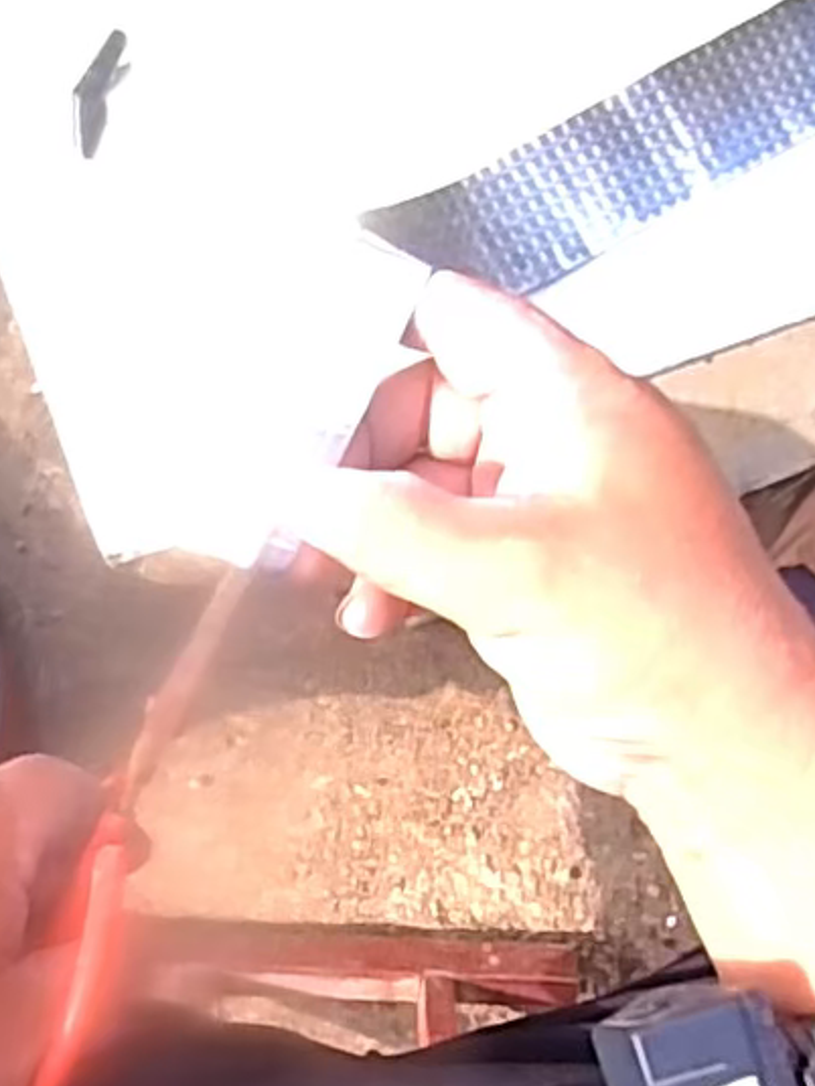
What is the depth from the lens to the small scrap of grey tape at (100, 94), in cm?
35.7
